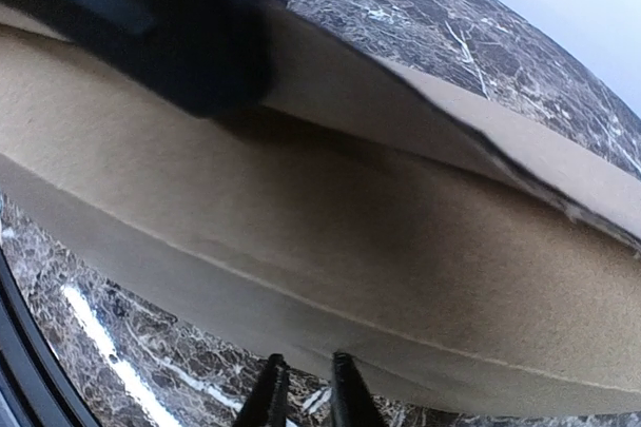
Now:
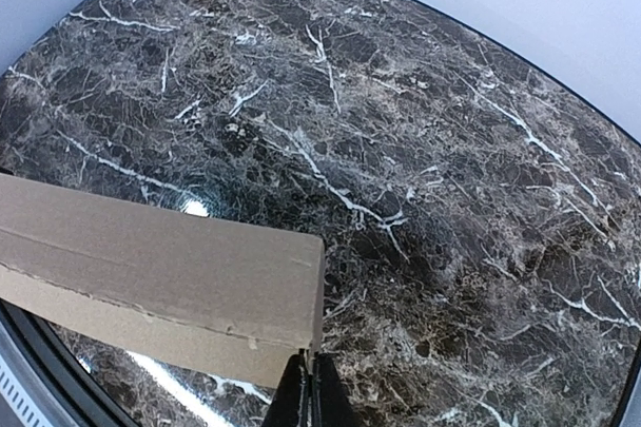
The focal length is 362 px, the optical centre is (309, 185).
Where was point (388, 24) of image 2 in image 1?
[524, 45]
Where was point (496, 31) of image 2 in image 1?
[612, 79]
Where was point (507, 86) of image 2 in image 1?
[630, 136]
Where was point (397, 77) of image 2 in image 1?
[544, 100]
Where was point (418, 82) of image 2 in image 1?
[562, 111]
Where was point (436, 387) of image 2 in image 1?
out of view
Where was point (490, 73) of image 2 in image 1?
[615, 119]
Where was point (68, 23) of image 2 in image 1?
out of view
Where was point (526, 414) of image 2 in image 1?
out of view
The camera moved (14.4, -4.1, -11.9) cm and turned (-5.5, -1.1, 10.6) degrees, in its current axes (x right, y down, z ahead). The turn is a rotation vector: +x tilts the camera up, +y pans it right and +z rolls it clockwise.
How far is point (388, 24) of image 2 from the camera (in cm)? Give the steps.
Match in image 1: (524, 45)
Lens distortion: too large to triangulate
Depth by eye ≈ 51.1 cm
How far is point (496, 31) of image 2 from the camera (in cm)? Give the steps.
Match in image 1: (612, 79)
Lens distortion: too large to triangulate
Depth by eye ≈ 51.4 cm
